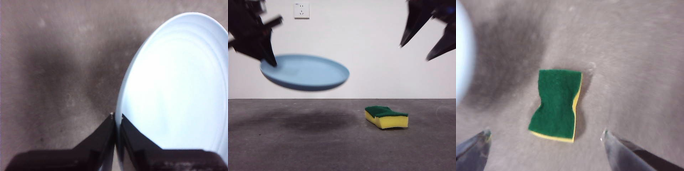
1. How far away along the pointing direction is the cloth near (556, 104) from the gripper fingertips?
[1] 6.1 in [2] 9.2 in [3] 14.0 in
1
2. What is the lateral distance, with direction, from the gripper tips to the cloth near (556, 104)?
right 0.5 in
